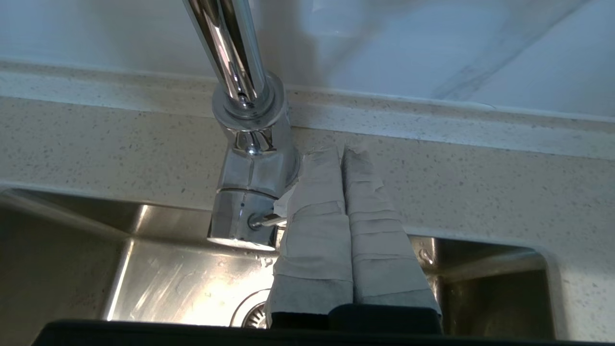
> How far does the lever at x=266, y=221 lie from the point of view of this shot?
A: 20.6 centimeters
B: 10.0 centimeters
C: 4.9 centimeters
A
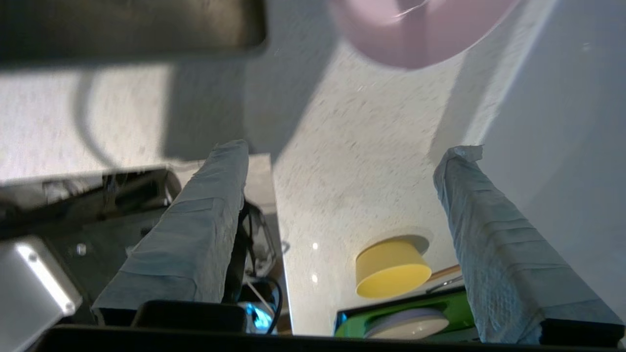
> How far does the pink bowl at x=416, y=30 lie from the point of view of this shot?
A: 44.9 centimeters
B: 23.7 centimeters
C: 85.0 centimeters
B
